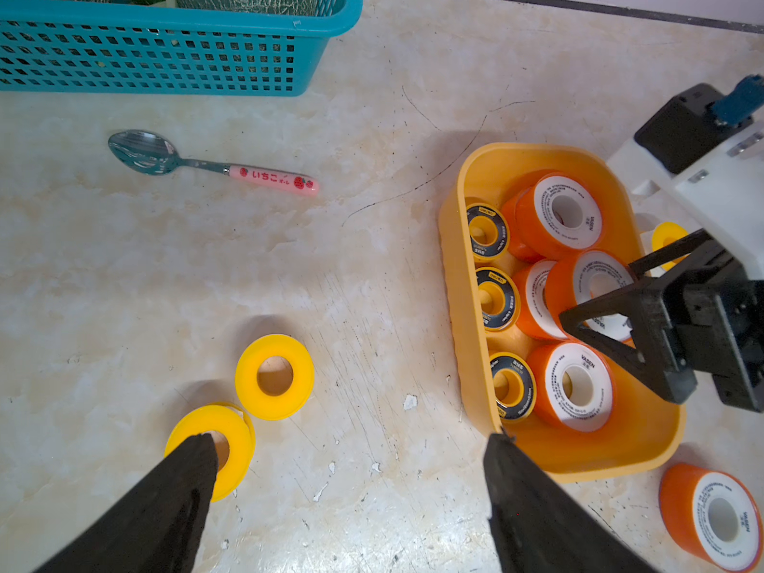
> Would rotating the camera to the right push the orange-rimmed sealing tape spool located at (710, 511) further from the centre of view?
no
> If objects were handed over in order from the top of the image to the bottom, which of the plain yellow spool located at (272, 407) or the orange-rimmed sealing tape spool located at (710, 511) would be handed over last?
the orange-rimmed sealing tape spool
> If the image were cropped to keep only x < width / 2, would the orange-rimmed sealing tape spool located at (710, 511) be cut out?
yes
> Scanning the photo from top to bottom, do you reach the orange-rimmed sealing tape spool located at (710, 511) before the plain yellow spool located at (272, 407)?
no
